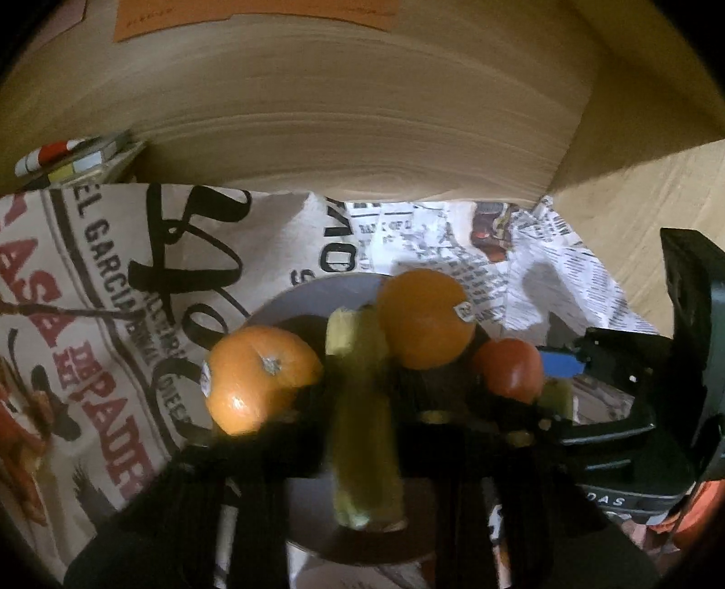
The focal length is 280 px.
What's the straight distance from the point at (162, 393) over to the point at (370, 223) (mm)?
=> My estimate is 237mm.
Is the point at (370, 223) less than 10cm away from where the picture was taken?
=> no
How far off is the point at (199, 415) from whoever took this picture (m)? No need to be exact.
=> Its depth is about 0.14m.
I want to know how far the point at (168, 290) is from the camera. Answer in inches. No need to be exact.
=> About 5in.
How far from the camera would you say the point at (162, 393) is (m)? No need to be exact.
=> Maybe 0.14m.
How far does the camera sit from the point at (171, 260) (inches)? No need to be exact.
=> It's 5in away.
